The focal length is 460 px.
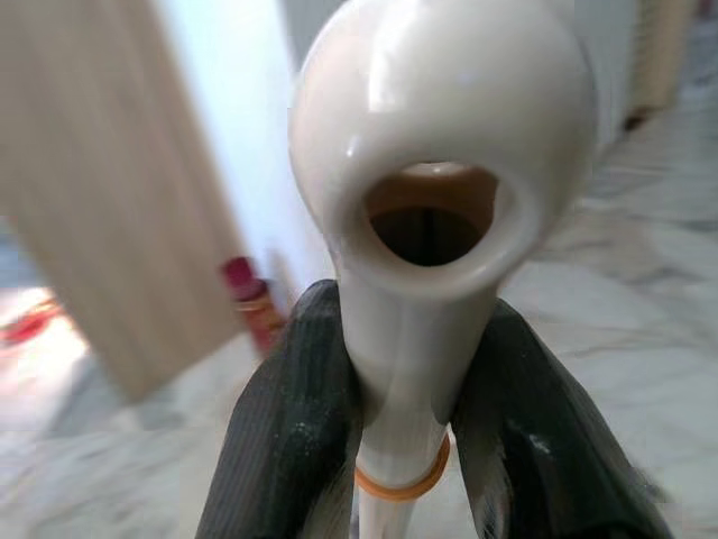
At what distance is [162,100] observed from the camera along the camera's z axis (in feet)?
3.01

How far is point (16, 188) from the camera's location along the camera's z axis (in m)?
0.82

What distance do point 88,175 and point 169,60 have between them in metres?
0.28

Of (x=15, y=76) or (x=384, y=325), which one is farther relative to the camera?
(x=15, y=76)

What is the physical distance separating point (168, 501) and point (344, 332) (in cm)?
104.2

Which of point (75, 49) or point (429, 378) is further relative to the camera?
point (75, 49)

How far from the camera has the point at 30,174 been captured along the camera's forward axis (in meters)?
0.83

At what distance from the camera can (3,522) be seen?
94.8 cm

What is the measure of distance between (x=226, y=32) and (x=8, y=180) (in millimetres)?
475

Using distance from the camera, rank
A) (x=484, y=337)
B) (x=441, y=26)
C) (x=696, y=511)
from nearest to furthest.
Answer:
1. (x=441, y=26)
2. (x=484, y=337)
3. (x=696, y=511)

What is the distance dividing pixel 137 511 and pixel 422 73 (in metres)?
1.10

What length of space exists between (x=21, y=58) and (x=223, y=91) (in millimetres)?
337

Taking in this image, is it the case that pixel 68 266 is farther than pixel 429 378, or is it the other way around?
pixel 68 266

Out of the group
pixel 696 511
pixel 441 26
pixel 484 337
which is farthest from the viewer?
pixel 696 511

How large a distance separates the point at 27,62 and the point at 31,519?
90.0 centimetres

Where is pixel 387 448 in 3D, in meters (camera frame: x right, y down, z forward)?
(0.005, 0.036, 0.089)

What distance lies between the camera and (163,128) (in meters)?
0.94

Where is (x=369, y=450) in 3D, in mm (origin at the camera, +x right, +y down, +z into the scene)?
(1, 37, 92)

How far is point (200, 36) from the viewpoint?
33.12 inches

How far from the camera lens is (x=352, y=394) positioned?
63mm

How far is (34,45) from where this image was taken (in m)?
0.79

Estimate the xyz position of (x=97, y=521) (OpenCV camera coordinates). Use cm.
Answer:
(-53.3, 51.2, 90.5)

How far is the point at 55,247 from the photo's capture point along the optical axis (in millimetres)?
894
